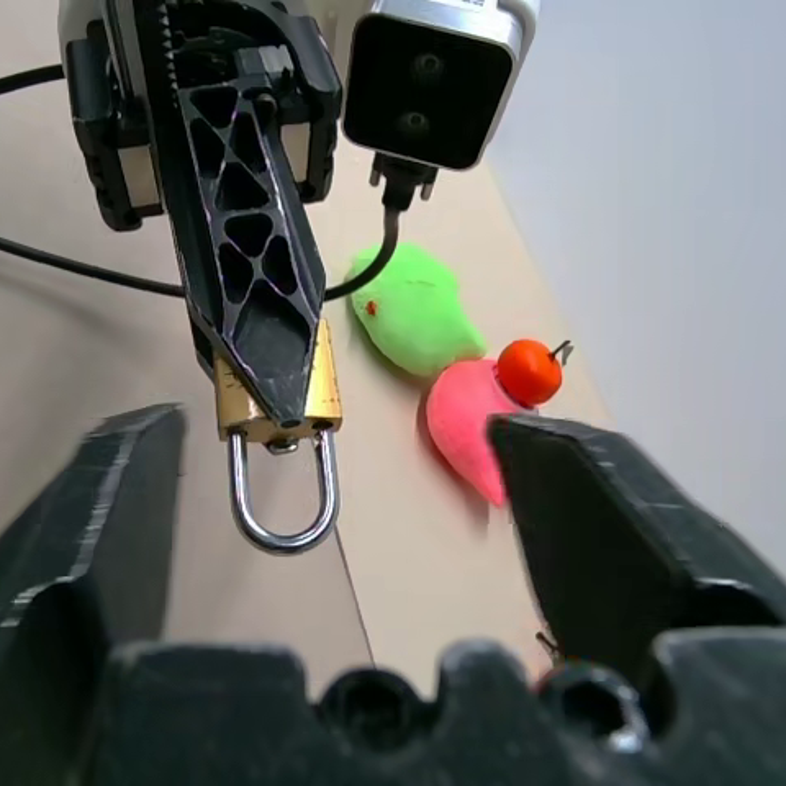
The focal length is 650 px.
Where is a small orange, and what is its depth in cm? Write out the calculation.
Pixel: (531, 369)
Opposite edges: (505, 347), (554, 395)
Size in pixels = sqrt((554 - 505)^2 + (395 - 347)^2) = 69 px
Physical size: about 4.2 cm
Depth = focal length * physical size / size in pixels = 650 * 4.2 / 69 = 39.6 cm
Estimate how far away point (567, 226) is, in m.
0.683
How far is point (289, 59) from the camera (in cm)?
15.0
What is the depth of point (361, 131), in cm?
18.5
